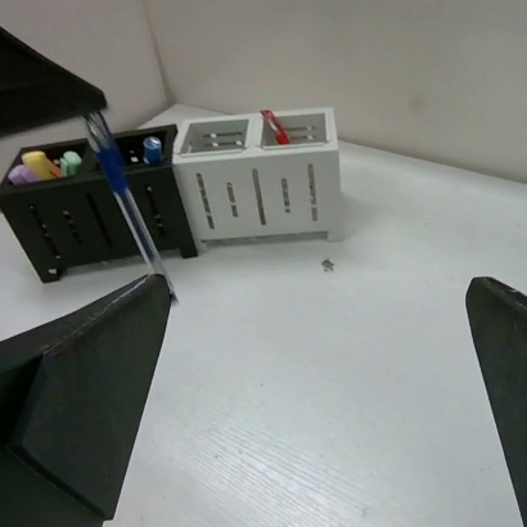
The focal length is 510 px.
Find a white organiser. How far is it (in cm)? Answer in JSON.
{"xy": [248, 187], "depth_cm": 56.8}
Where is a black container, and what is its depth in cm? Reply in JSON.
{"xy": [66, 221], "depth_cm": 55.5}
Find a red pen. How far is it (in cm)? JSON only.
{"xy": [271, 121], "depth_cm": 60.5}
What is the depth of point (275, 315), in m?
0.54
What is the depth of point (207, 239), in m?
0.61
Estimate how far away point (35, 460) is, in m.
0.08
